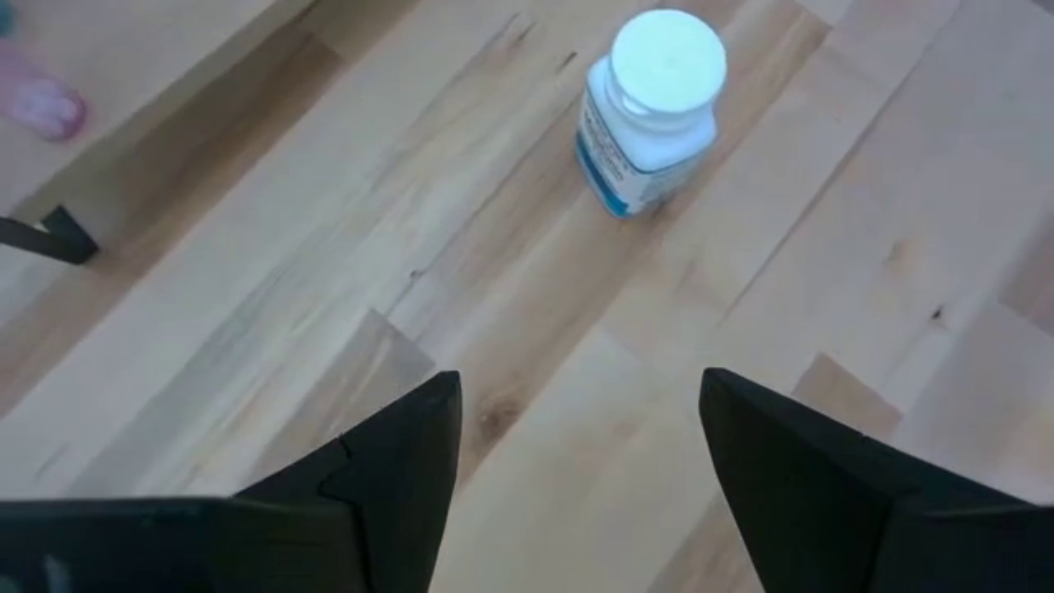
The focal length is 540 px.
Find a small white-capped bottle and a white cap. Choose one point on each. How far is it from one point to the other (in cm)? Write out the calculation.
Small white-capped bottle: at (656, 81), depth ≈ 17.5 cm
White cap: at (667, 50), depth ≈ 17.7 cm
Difference across the image ≈ 1.2 cm
Depth difference = 17.7 - 17.5 = 0.2 cm
Total distance = sqrt(difference across the image^2 + depth difference^2) = sqrt(1.2^2 + 0.2^2) = 1.2 cm
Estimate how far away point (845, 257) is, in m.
0.25
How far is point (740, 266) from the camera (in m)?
0.25
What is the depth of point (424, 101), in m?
0.26
